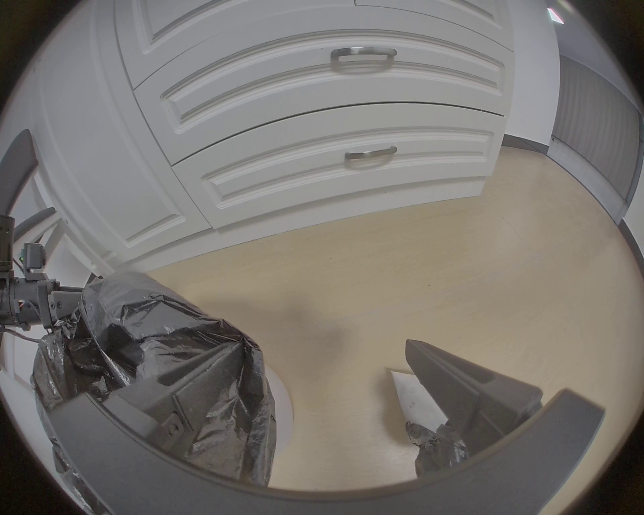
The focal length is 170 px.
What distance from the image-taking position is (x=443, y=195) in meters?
0.416

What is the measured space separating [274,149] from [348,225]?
24.4 cm

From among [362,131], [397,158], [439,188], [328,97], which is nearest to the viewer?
[328,97]

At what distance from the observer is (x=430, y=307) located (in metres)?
0.269

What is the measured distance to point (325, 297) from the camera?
0.323 meters

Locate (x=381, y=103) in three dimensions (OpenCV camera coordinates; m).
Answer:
(0.107, -0.277, 0.236)

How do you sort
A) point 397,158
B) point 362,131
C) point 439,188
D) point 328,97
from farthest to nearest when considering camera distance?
point 439,188 → point 397,158 → point 362,131 → point 328,97

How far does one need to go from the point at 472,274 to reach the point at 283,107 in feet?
1.543

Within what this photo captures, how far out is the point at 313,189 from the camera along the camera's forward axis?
0.361m

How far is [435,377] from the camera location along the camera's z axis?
6.2cm

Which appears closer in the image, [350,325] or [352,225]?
[350,325]

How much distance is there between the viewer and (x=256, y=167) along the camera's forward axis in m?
0.305

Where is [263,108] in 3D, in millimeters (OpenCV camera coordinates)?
(-97, -249, 224)

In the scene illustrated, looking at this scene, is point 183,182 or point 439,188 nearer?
point 183,182

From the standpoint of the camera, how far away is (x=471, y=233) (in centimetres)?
34.6

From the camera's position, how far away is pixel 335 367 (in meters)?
0.242

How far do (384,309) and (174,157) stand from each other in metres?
0.494

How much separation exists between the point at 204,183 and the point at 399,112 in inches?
16.22

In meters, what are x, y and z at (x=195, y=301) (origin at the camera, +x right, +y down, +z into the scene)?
(-0.318, 0.108, 0.369)

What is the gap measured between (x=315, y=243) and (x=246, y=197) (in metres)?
0.190

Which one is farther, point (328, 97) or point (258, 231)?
point (258, 231)

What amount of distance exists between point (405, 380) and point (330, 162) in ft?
1.265

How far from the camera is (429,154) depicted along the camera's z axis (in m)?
0.317
